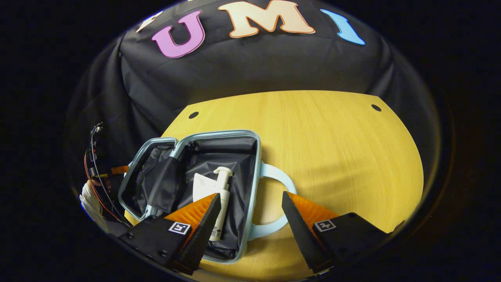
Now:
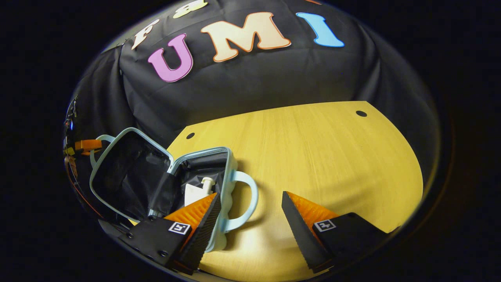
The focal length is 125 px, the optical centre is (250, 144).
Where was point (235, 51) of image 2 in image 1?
[255, 29]
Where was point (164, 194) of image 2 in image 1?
[165, 185]
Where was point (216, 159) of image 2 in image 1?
[235, 144]
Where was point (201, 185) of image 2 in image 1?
[214, 176]
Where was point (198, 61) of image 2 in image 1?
[210, 36]
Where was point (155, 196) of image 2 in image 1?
[154, 190]
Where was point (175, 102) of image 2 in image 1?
[178, 78]
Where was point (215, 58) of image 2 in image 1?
[231, 34]
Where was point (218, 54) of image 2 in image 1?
[236, 30]
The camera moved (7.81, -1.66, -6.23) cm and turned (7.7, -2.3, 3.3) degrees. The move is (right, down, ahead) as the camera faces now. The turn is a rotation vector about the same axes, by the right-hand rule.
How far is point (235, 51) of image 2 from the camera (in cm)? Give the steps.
Match in image 1: (255, 29)
Lens distortion: too large to triangulate
Estimated depth ≈ 46.3 cm
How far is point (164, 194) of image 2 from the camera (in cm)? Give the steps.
Match in image 1: (165, 185)
Lens distortion: too large to triangulate
Estimated depth ≈ 29.8 cm
